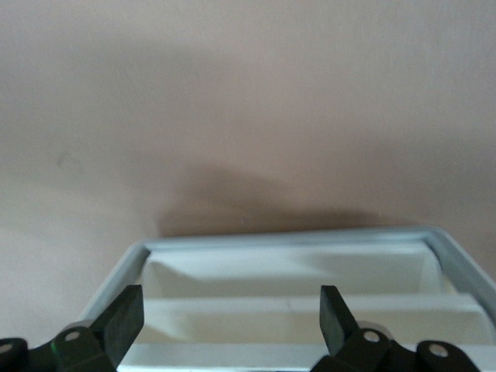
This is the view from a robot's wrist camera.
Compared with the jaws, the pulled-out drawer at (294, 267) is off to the right.
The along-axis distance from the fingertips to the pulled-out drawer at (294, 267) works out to 0.106 m.
